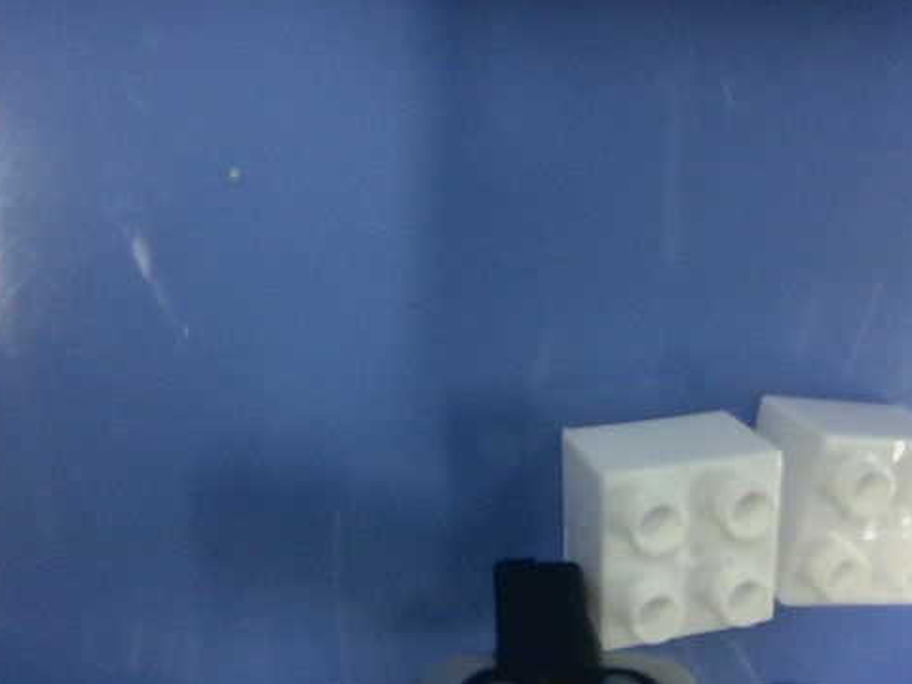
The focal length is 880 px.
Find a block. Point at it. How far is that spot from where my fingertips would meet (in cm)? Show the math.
Where the fingertips would meet: pixel (535, 617), depth ≈ 16.0 cm
Block: pixel (671, 498), depth ≈ 14.4 cm
Forward = object depth - fingertip depth = 14.4 - 16.0 = -1.6 cm
Right of the fingertips ≈ 2.1 cm
Down from the fingertips ≈ -2.5 cm
Total distance = √(forward² + right² + down²) = √((-1.6)² + 2.1² + (-2.5)²) = 3.6 cm
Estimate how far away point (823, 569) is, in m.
0.153
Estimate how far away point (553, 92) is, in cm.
14.3
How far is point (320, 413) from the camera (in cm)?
14.7
